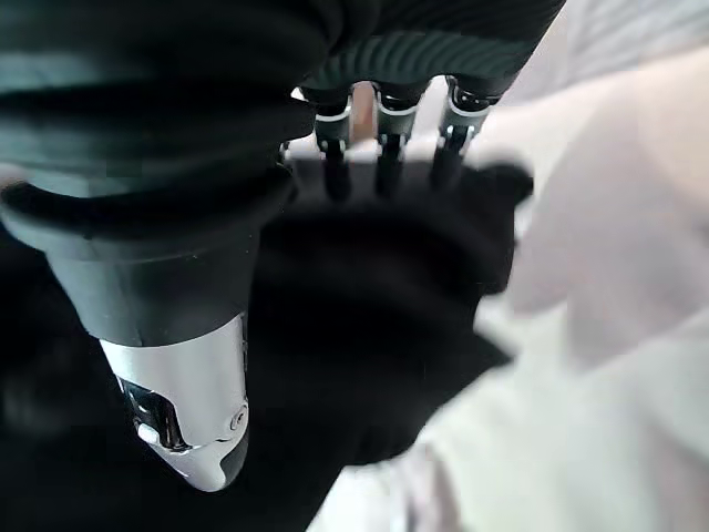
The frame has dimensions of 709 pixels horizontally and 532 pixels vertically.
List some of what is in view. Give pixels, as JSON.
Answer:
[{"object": "garment", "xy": [366, 321]}]

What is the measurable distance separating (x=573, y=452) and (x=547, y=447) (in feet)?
0.064

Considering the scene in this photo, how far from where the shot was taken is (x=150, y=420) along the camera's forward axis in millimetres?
73

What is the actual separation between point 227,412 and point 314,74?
0.078 metres

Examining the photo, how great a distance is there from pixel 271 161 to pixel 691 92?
429 millimetres

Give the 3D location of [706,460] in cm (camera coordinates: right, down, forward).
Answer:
(28.2, 13.9, 26.4)

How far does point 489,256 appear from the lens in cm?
14.8

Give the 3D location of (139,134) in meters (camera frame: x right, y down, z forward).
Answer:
(-0.025, -0.018, 0.043)

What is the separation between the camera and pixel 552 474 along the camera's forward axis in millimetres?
308

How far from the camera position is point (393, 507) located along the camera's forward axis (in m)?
0.366

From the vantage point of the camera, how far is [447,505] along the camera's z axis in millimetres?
358

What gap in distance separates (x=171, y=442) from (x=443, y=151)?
140 mm

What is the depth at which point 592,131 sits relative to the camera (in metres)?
0.361

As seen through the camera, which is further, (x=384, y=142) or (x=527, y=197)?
(x=527, y=197)

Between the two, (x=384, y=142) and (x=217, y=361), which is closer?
(x=217, y=361)

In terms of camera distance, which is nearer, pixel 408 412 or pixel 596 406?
pixel 408 412

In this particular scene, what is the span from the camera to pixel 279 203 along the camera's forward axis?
6.4cm

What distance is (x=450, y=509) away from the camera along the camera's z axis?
35.6 centimetres
